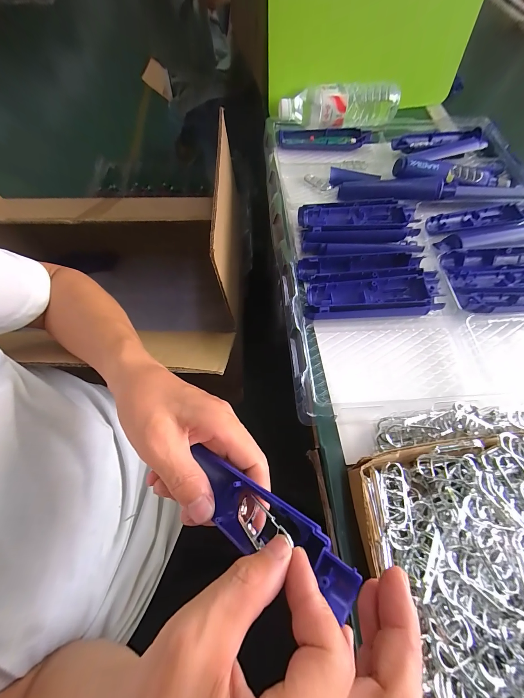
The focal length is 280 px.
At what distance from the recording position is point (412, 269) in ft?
1.242

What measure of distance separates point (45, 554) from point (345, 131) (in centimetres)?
74.9

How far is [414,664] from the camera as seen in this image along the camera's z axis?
12.6 centimetres

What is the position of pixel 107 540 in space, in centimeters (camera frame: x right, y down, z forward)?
(-15.8, 19.6, 28.7)

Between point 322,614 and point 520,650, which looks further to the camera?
point 520,650

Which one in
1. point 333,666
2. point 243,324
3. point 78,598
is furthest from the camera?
point 243,324

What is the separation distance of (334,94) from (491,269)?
434 mm

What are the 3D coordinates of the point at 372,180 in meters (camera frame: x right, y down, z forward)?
(0.186, -0.283, 0.472)

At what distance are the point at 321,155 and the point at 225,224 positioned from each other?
37.5cm

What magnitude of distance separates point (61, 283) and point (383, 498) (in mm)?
411

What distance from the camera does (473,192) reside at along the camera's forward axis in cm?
45.3

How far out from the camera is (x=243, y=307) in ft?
3.479

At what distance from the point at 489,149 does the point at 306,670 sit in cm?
76.4

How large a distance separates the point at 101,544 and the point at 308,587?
0.804 ft

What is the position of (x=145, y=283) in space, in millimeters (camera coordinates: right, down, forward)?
(-329, -185, 791)

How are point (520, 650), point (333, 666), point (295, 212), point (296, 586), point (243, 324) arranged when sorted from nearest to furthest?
point (333, 666), point (296, 586), point (520, 650), point (295, 212), point (243, 324)

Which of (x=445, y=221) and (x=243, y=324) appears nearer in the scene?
(x=445, y=221)

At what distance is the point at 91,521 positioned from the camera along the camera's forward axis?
0.277 meters

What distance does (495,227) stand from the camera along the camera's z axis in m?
0.444

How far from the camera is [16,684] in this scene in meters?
0.239

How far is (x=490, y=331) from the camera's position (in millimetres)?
363

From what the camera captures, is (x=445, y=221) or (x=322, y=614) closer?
(x=322, y=614)

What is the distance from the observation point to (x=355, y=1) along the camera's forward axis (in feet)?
1.541
